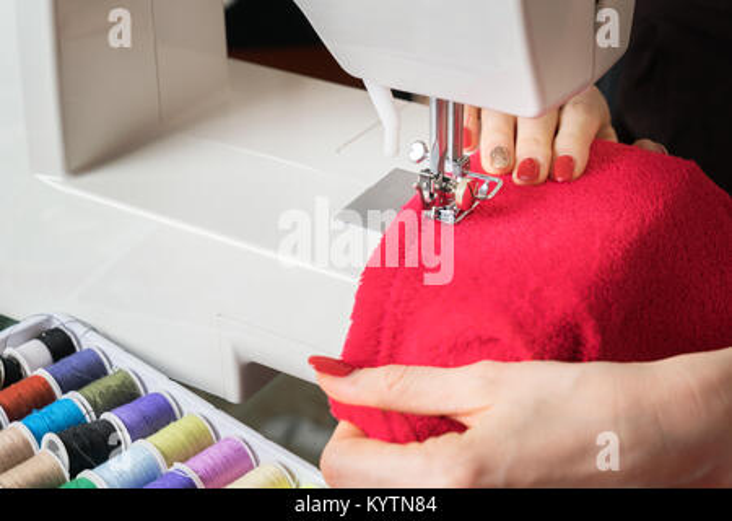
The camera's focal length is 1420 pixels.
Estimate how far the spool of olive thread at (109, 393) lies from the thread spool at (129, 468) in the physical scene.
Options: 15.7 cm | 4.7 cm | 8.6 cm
4.7 cm
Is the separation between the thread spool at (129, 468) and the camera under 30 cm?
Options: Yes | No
No
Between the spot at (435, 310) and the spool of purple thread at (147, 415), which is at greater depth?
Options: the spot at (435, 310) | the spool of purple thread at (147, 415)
the spool of purple thread at (147, 415)
